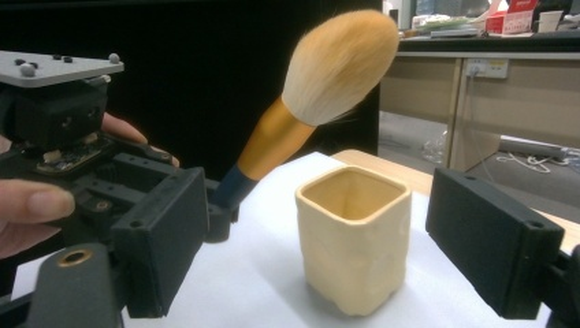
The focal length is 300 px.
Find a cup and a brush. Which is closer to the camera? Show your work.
Cup: at (353, 202), depth: about 31.4 cm
Brush: at (344, 55), depth: about 10.9 cm
Depths: 10.9 < 31.4
Closer: brush
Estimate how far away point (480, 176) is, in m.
1.72
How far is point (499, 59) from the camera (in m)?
1.27
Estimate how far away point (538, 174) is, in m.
1.68
